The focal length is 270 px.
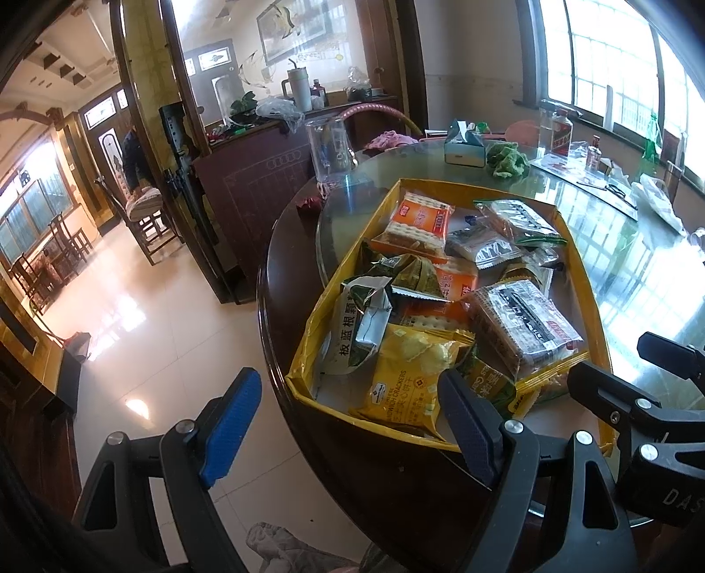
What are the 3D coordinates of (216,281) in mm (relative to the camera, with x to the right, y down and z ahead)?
(-720, -90, 1350)

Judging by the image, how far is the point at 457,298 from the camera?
0.690 ft

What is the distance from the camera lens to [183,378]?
1.14m

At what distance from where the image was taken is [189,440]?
0.205 ft

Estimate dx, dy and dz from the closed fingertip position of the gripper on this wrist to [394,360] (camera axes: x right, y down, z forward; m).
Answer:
(0.028, 0.004, 0.036)

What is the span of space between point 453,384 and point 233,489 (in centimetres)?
104.5

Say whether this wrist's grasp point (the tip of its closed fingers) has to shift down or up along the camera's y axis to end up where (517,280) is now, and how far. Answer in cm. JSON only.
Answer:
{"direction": "up", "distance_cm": 4.9}

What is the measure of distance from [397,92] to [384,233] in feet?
5.64

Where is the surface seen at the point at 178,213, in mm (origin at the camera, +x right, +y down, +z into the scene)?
(-786, -393, 1034)

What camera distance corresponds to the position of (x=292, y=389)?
0.15 m

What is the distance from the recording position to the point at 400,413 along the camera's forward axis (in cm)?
14.6

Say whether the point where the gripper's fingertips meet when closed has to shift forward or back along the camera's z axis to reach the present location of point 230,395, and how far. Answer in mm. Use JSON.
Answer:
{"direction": "back", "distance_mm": 43}

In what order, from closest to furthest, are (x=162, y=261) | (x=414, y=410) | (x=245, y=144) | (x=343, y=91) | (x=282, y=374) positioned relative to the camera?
(x=414, y=410), (x=282, y=374), (x=245, y=144), (x=343, y=91), (x=162, y=261)

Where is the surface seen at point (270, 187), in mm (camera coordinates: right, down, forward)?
(-384, -545, 1217)

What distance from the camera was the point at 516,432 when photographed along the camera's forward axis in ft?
0.21

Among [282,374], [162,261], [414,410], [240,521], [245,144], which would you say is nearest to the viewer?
[414,410]

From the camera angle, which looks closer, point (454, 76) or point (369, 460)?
point (369, 460)

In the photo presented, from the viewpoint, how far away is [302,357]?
6.68 inches

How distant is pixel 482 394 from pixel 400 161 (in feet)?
1.69

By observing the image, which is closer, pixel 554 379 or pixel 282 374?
pixel 554 379

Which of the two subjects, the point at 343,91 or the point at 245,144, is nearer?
the point at 245,144

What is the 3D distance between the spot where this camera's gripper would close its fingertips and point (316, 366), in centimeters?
6.2

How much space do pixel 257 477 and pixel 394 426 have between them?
36.42 inches

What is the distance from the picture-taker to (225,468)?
6.7 centimetres

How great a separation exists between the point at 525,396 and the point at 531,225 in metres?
0.20

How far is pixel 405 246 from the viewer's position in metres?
0.24

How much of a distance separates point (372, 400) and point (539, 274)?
188mm
